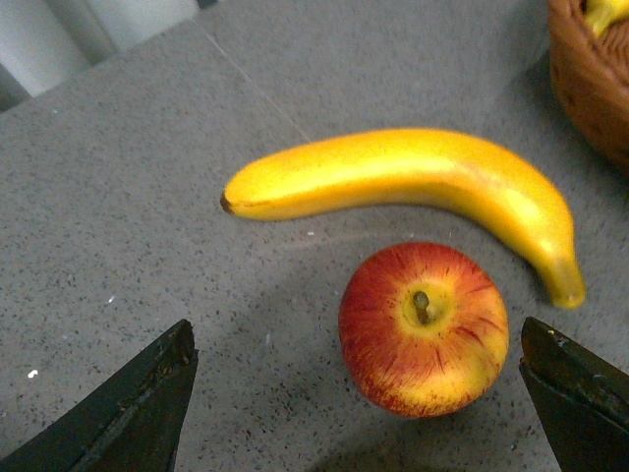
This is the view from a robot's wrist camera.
Q: Give me the range from the camera to the point at (559, 445). Measure in millimeters.
A: approximately 86 millimetres
Q: Now find how far the point at (154, 358) is from the point at (498, 251). Measure in millimeters.
A: approximately 192 millimetres
Q: distance camera the point at (154, 358)
Measure in millimeters.
A: approximately 80 millimetres
Q: how far away is the point at (559, 445) from the point at (433, 153)
Measure in millimeters.
A: approximately 147 millimetres
Q: So how far away from us is the point at (134, 403) in this picture (millimeters)?
A: approximately 69 millimetres
Q: how far is it the point at (358, 383) to the point at (134, 403)
Measure in millimeters.
A: approximately 101 millimetres
Q: Please tell me the depth of the point at (433, 153) as seen from the camera. Measure in millimeters.
A: approximately 202 millimetres
